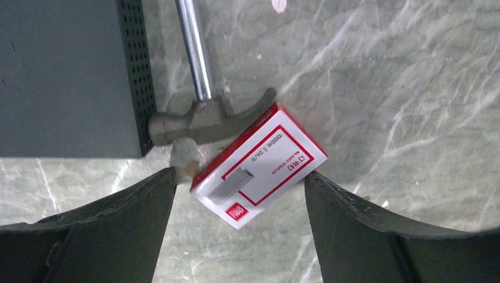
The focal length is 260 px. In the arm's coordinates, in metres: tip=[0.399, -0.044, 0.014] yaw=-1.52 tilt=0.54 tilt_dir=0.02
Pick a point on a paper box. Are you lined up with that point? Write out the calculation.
Paper box: at (273, 154)
Going straight down, the gripper lands at: (238, 172)
Error right in the picture ≈ 0.018 m
Error up in the picture ≈ 0.017 m
Picture right, in the arm's axes = (cos(yaw), sin(yaw)) = (cos(-1.52), sin(-1.52)) = (0.051, -0.999)
Picture up, in the arm's axes = (-sin(yaw), cos(yaw)) = (0.999, 0.051)
Move = error right · picture right + error up · picture up = 0.018 · (0.051, -0.999) + 0.017 · (0.999, 0.051) = (0.018, -0.017) m
Target = tip + move = (0.399, -0.044) + (0.018, -0.017) = (0.417, -0.061) m
Distance to move = √(0.018² + (-0.017)²) = 0.025 m
Lined up (within 0.02 m)? 0.025 ≥ 0.02, so no
